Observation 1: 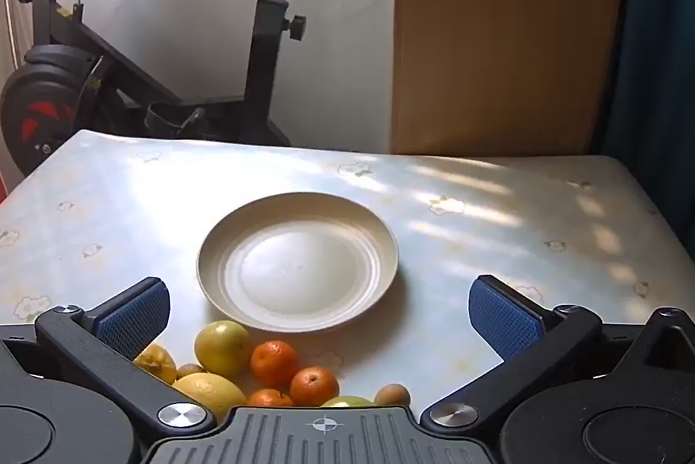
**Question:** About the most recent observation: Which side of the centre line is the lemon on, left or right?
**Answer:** left

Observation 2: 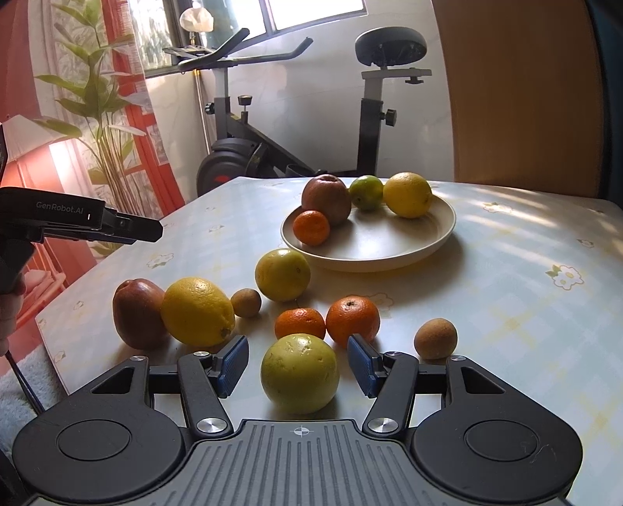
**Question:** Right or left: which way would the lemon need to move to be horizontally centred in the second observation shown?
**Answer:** right

